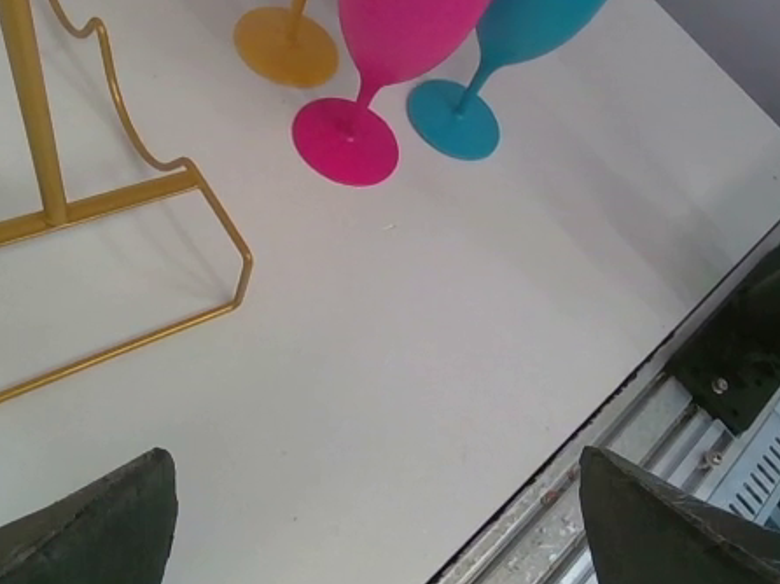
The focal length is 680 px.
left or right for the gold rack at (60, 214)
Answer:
Going by the photo, left.
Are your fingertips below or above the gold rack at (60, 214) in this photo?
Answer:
The fingertips appear below the gold rack at (60, 214) in the photo.
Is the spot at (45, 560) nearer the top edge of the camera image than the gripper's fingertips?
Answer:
No.
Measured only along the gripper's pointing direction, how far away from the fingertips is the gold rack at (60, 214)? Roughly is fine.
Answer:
The gold rack at (60, 214): 18 centimeters.
